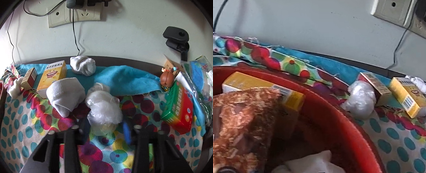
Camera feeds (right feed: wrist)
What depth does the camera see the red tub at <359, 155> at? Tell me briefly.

Roughly 202 mm from the viewpoint.

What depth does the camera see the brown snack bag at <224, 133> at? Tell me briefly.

Roughly 133 mm from the viewpoint.

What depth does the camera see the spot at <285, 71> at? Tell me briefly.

Roughly 325 mm from the viewpoint.

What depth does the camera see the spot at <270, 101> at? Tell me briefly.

Roughly 173 mm from the viewpoint.

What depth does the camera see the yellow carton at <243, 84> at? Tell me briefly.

Roughly 197 mm from the viewpoint.

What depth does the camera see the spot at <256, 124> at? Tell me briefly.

Roughly 143 mm from the viewpoint.

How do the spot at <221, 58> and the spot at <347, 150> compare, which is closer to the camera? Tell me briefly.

The spot at <347, 150>, it seems.

